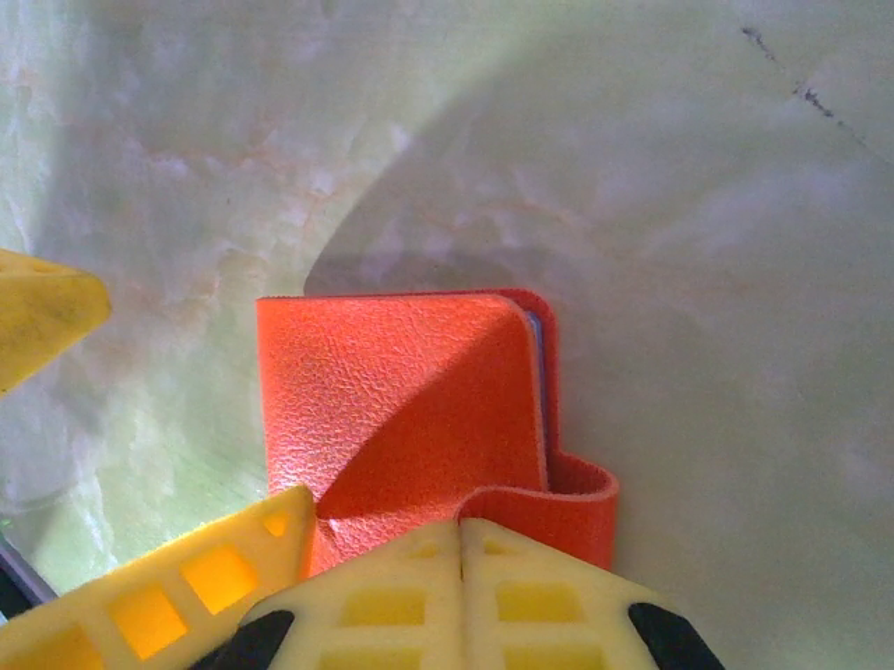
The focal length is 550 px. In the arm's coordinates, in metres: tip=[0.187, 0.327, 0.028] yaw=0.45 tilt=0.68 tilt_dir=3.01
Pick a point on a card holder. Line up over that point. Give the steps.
Card holder: at (398, 405)
Where the gripper would land: (510, 512)
Offset right in the picture ≈ -0.015 m
Offset up in the picture ≈ 0.023 m
Picture right, in the arm's axes = (cos(yaw), sin(yaw)) = (cos(0.45), sin(0.45)) = (0.900, 0.435)
Picture up, in the arm's axes = (-sin(yaw), cos(yaw)) = (-0.435, 0.900)
Move = offset right * picture right + offset up * picture up = -0.015 * (0.900, 0.435) + 0.023 * (-0.435, 0.900) = (-0.024, 0.014) m
New position = tip + move = (0.187, 0.327) + (-0.024, 0.014) = (0.163, 0.341) m
Length of the move = sqrt((-0.024)^2 + 0.014^2) = 0.028 m
Lined up to begin with (within 0.02 m)? 0.028 >= 0.02, so no
